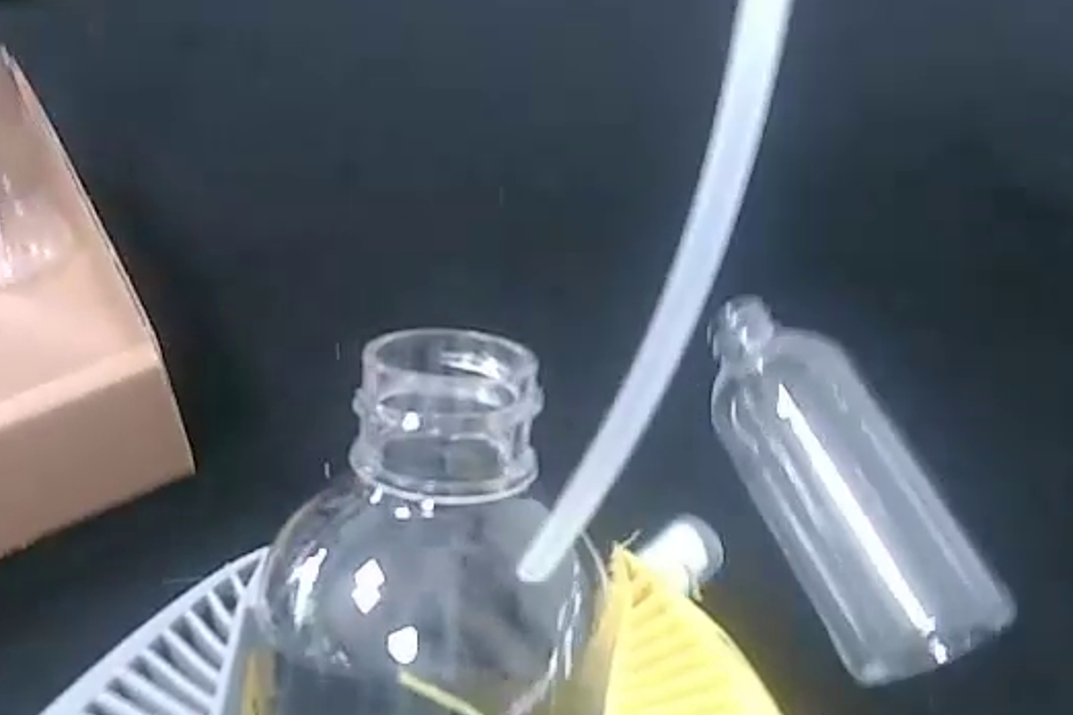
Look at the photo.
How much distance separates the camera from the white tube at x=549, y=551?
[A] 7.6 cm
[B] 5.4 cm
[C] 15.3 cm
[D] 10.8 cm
D
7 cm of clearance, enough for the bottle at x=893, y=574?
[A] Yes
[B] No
A
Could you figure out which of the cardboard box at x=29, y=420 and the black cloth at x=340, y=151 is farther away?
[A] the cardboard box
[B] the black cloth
B
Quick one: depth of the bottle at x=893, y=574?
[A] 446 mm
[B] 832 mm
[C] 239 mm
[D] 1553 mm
C
